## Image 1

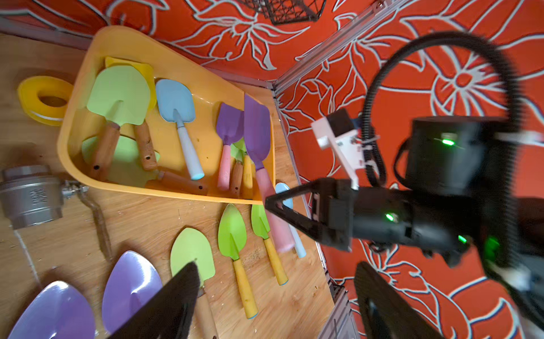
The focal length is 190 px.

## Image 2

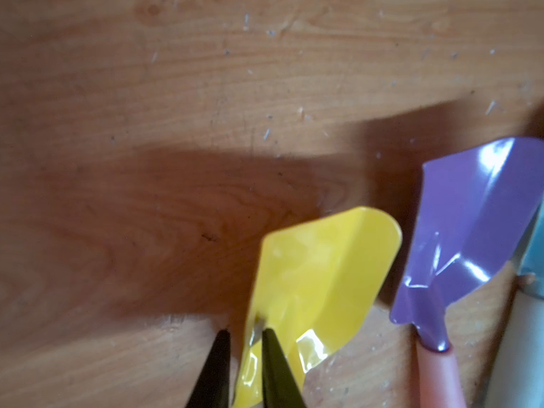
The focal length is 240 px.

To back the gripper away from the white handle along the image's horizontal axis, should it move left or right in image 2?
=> left
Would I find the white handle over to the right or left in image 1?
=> left
